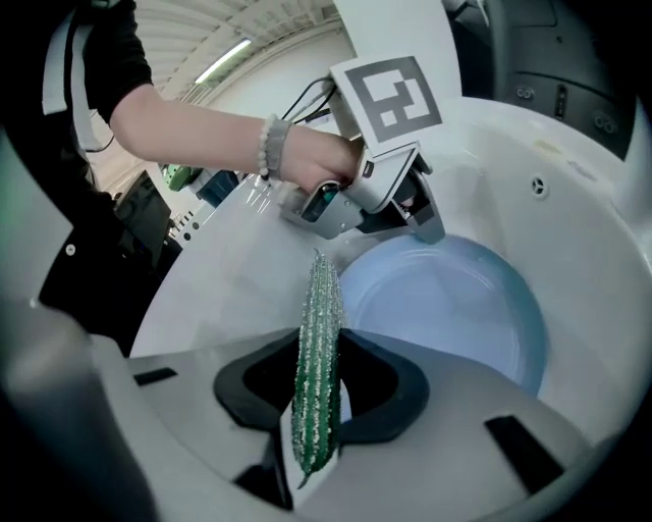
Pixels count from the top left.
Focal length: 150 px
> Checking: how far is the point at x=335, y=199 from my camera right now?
12.8 centimetres, roughly.
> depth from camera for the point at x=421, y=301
16.9 centimetres.
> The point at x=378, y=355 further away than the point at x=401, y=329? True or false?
false
